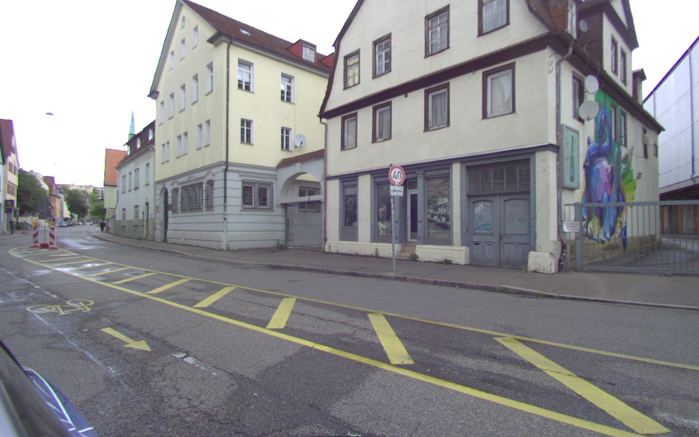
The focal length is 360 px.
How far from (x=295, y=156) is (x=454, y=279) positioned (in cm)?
1444

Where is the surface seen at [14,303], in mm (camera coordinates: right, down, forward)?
(-6180, 1577, 6797)

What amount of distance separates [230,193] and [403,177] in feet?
37.0

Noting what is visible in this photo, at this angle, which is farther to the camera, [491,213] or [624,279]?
[491,213]

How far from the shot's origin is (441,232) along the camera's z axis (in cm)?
1331

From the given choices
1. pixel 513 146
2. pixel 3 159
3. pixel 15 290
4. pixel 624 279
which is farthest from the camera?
pixel 3 159

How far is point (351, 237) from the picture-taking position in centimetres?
1636

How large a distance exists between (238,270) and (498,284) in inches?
321

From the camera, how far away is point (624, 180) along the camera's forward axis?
1568cm

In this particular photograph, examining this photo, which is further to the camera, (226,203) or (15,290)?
(226,203)

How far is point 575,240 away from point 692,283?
10.2ft

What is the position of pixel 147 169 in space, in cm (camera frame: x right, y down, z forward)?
(-1622, -385, 2996)

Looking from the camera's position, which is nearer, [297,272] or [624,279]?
[624,279]

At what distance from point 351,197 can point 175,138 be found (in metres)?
14.5

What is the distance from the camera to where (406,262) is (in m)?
13.4

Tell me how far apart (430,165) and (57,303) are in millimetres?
11303

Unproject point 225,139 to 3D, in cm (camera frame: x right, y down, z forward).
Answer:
(-621, -394, 1896)

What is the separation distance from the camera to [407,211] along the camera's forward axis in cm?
1484

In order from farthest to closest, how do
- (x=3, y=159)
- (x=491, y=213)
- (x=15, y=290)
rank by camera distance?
(x=3, y=159) > (x=491, y=213) > (x=15, y=290)

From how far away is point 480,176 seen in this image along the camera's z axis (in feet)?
43.6

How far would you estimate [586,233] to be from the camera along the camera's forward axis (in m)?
10.5

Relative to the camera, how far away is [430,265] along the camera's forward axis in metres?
12.6

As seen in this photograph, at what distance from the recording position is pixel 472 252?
1243 cm
